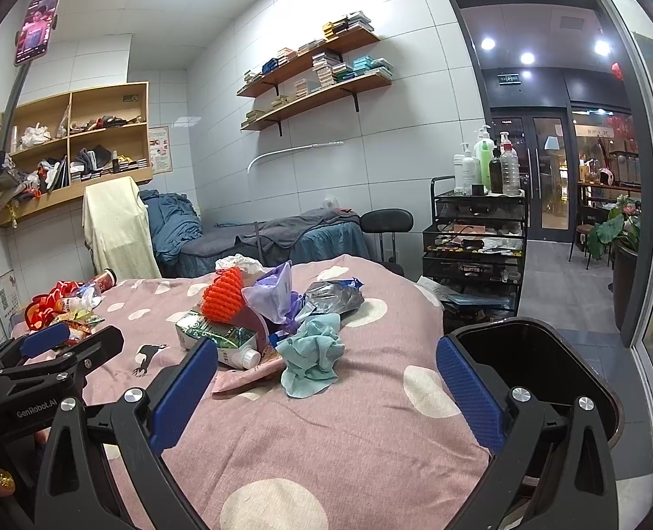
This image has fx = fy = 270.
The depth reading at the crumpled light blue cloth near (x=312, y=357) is 0.245 m.
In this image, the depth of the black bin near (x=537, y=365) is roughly 0.331 m.
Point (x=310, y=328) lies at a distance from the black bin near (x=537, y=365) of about 0.392 m.
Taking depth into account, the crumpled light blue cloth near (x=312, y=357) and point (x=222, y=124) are 2.708 m apart.
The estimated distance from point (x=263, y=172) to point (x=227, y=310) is 1.974 m.
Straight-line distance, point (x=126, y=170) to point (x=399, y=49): 2.062 m.
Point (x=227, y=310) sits 0.335 m from the camera.
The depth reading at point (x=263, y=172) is 2.088 m.
